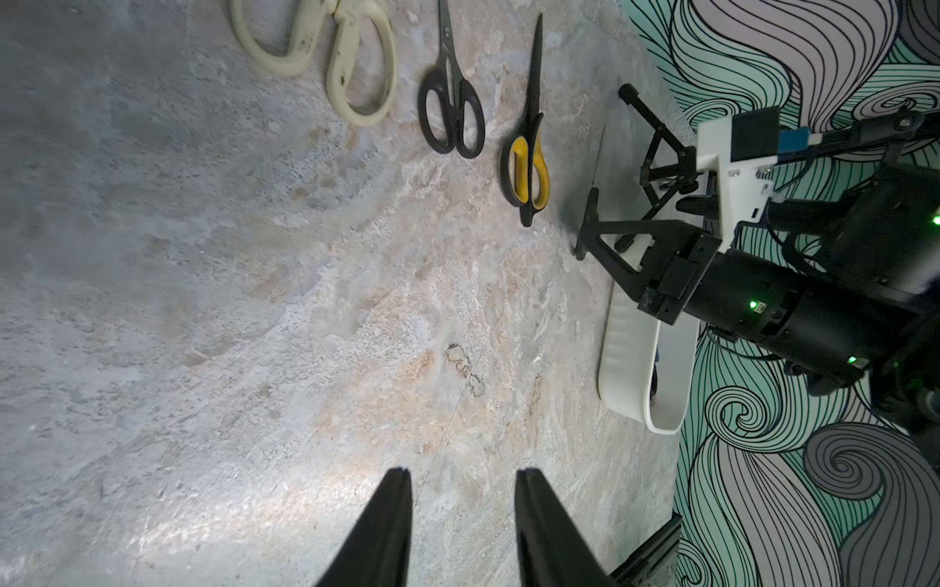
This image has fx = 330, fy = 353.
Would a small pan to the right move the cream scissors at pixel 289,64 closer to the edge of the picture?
yes
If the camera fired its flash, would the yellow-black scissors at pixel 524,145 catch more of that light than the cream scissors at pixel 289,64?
no
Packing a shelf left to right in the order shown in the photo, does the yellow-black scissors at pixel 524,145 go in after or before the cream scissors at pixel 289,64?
after
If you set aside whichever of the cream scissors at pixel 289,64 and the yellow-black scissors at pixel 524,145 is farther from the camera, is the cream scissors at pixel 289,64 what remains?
yes
